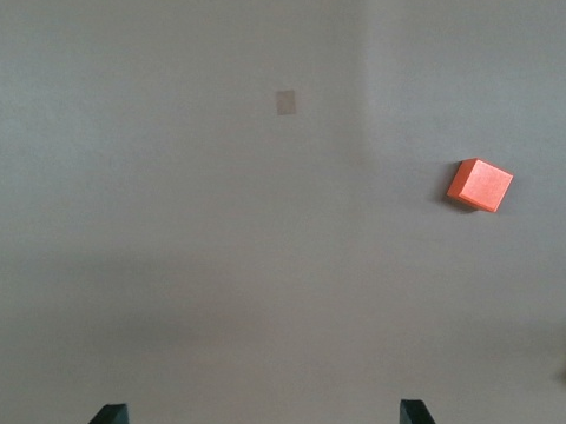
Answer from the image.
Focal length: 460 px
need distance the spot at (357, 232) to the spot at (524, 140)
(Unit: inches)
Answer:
9.5 in
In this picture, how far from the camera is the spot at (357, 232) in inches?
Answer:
23.2 in
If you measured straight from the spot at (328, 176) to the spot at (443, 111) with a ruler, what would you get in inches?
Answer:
6.5 in
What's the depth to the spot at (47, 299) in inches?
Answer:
23.9 in
